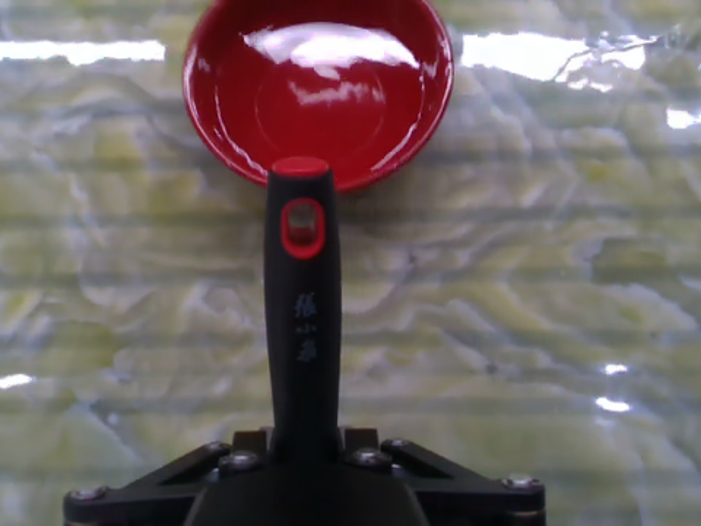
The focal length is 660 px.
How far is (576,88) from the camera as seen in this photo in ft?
1.480

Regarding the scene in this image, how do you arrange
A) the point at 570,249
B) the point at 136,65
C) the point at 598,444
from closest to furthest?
the point at 598,444 < the point at 570,249 < the point at 136,65

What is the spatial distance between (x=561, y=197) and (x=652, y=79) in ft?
0.348

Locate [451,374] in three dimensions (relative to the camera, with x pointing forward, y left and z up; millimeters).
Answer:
(404, -61, -68)

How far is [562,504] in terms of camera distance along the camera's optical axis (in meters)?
0.386

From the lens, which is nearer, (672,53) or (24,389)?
(24,389)

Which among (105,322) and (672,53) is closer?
(105,322)

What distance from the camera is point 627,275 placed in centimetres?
41.9

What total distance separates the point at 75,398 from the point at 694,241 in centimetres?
39.6

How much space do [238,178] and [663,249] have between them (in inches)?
10.77

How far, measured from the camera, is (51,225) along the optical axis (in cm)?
42.7

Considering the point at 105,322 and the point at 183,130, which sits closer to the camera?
the point at 105,322

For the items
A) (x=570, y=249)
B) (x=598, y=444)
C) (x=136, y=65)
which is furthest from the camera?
(x=136, y=65)

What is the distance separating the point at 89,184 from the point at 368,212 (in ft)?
0.614

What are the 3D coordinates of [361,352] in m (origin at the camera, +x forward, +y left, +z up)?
(0.407, -0.007, -0.055)

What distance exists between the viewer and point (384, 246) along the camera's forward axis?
1.391 ft

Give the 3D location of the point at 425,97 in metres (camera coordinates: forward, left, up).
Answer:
(0.411, -0.046, 0.103)

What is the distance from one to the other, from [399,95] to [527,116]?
89 mm

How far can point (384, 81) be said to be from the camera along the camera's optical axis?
1.431 feet

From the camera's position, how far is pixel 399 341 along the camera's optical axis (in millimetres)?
409

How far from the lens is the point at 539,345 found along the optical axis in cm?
40.8

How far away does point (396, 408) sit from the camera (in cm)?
39.9

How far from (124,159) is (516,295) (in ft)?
0.890
